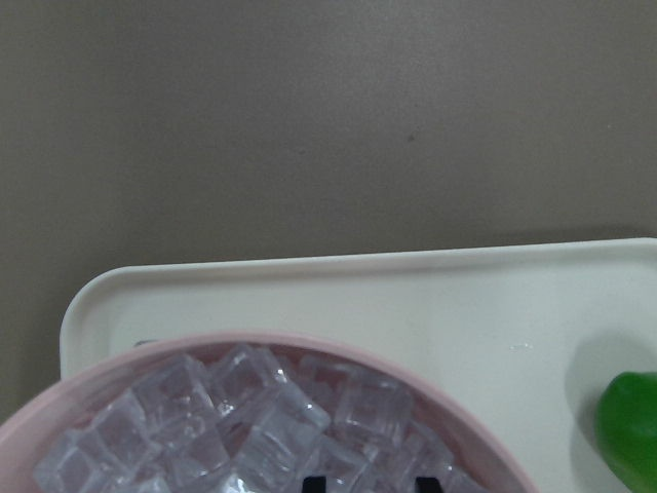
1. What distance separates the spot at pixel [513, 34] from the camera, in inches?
Looks like 9.5 in.
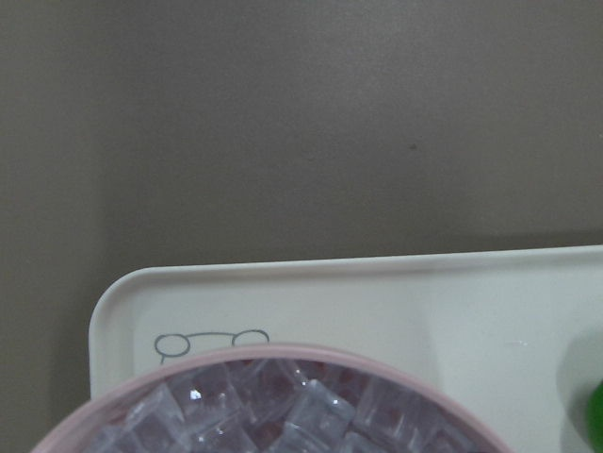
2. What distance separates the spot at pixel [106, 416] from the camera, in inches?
Looks like 5.9 in.
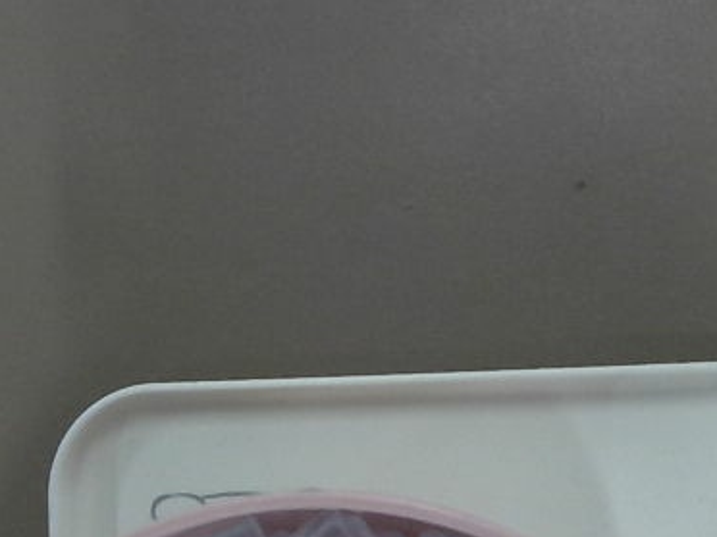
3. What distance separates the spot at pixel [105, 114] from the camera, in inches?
Looks like 11.9 in.
